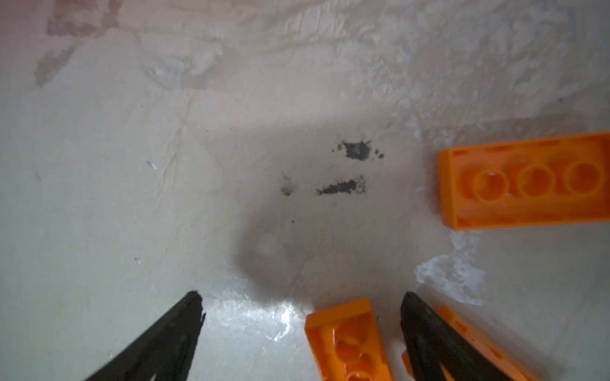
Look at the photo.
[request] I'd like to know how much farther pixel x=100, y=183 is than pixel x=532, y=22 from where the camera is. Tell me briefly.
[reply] 0.033m, approximately.
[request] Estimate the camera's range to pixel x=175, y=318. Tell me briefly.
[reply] 0.078m from the camera.
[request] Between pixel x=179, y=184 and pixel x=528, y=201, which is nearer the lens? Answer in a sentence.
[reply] That would be pixel x=528, y=201.
